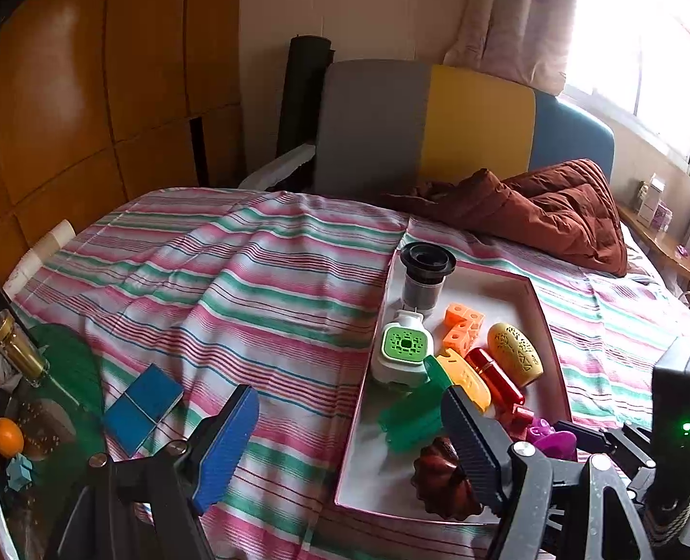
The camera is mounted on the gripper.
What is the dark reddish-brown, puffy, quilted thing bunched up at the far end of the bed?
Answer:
It looks like a quilted blanket or a padded jacket.
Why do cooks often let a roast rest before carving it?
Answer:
Resting helps the meat keep more of its juices when it is cut.
How far would I have to move to get from the striped cloth near (240, 279) to the spot near (141, 409) in a straight line? Round it. Answer in a sentence.
Answer:
The 3D distance between the striped cloth near (240, 279) and the spot near (141, 409) comes to 0.21 meters.
Say the depth of the striped cloth near (240, 279). Round it. Answer in a sentence.
Answer:
Seen from the camera, the striped cloth near (240, 279) lies at a depth of 0.37 meters.
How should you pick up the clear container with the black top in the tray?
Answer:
Grip its sides gently, keeping it upright.
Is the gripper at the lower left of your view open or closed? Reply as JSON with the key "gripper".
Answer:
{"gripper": "open"}
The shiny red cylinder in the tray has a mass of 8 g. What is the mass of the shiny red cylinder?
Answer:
The shiny red cylinder has a mass of 8 g.
